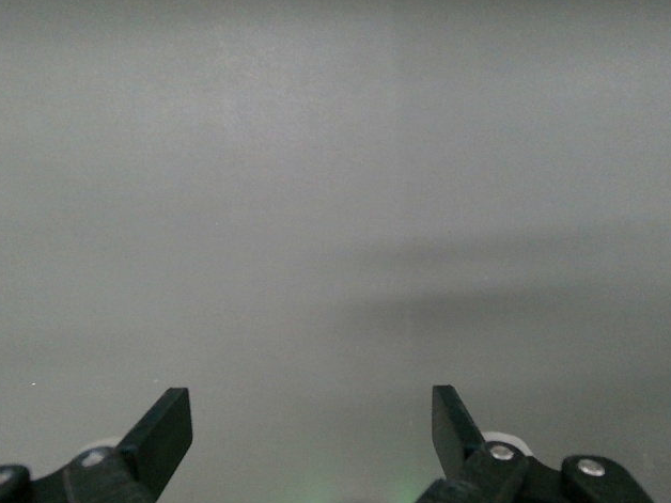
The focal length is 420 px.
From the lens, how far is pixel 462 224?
544mm

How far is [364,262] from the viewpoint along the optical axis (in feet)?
1.839

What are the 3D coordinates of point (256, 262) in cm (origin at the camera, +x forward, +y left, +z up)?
(56.5, 10.7, -1.5)

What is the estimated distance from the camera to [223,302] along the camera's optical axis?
58.0cm

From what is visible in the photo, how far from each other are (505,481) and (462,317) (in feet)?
1.643

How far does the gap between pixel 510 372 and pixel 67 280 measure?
0.642m

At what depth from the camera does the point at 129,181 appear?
1.790 feet

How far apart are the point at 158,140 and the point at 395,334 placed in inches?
16.12

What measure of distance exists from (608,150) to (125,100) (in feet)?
2.009

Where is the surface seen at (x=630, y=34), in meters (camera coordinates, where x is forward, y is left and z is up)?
(0.487, -0.349, 0.256)

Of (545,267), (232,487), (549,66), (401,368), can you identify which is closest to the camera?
(549,66)

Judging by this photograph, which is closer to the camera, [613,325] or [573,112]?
[573,112]

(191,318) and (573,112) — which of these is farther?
(191,318)

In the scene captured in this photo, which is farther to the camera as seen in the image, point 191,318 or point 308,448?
point 308,448

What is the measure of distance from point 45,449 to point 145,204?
0.435 metres

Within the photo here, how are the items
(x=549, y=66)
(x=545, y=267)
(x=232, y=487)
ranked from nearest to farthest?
(x=549, y=66) → (x=545, y=267) → (x=232, y=487)

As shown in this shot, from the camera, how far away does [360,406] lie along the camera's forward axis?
2.003 ft

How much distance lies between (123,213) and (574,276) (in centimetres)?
61.4

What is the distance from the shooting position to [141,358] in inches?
23.78

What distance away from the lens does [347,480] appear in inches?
25.25

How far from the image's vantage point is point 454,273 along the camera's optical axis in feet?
1.837

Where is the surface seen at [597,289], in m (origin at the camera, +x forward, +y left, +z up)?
(0.559, -0.359, -0.053)

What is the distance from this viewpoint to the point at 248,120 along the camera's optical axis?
0.523 meters
